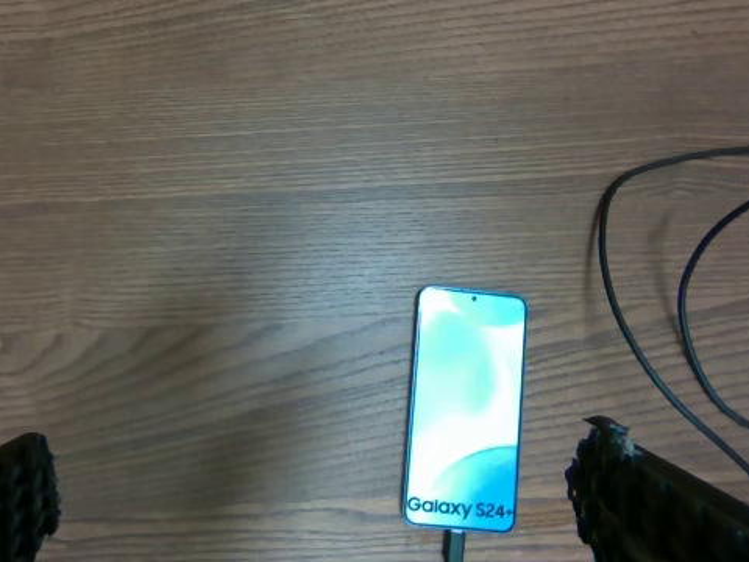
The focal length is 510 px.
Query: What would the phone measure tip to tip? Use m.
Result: About 0.158 m
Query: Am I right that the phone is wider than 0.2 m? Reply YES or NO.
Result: NO
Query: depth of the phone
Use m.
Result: About 0.341 m
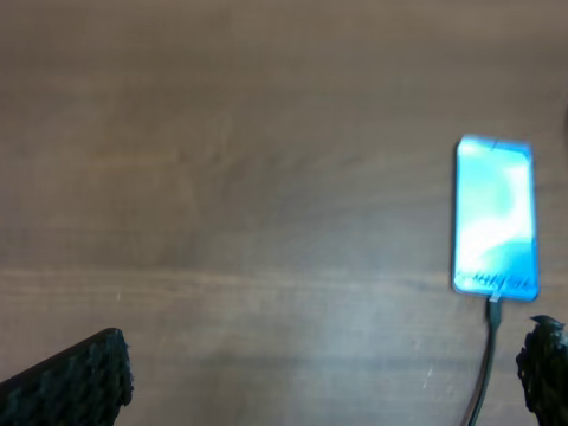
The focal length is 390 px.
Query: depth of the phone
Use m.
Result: About 0.345 m
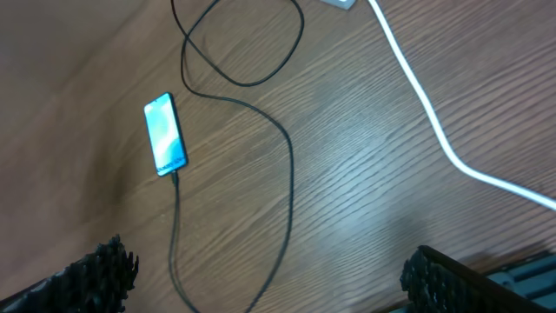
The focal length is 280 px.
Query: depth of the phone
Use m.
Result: About 0.564 m
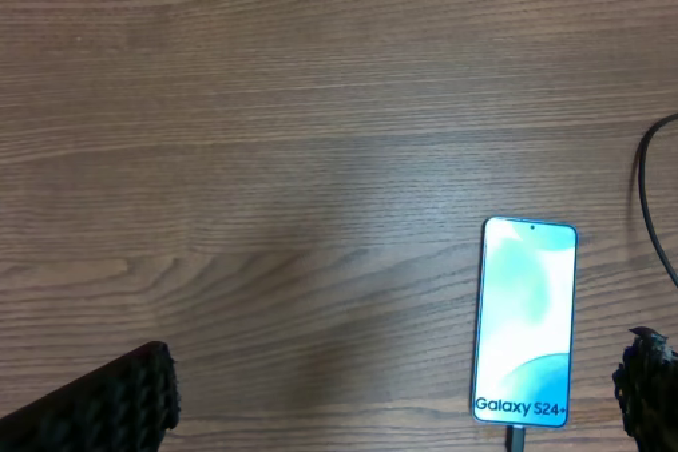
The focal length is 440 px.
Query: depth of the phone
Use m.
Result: About 0.340 m
